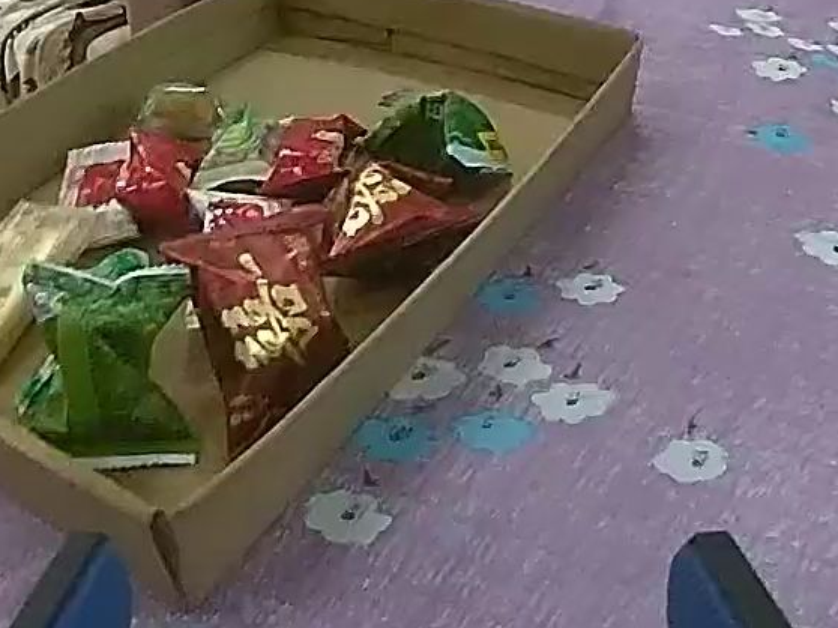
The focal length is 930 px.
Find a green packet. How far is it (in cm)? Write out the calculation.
Pixel: (443, 134)
Edge pixels: (380, 122), (502, 142)
Span in the image = √((502 - 380)² + (142 - 122)²) = 124 px
Real span ≈ 4.6 cm
Distance from the camera = focal length · real span / span in the image = 930 · 4.6 / 124 = 34.5 cm
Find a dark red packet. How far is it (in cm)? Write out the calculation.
Pixel: (268, 323)
Edge pixels: (206, 347), (330, 307)
Span in the image = √((330 - 206)² + (347 - 307)²) = 130 px
Real span ≈ 3.6 cm
Distance from the camera = focal length · real span / span in the image = 930 · 3.6 / 130 = 25.8 cm
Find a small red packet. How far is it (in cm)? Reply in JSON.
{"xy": [310, 147], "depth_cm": 32.9}
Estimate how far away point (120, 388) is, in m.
0.239
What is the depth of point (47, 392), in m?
0.256
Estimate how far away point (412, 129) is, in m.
0.326
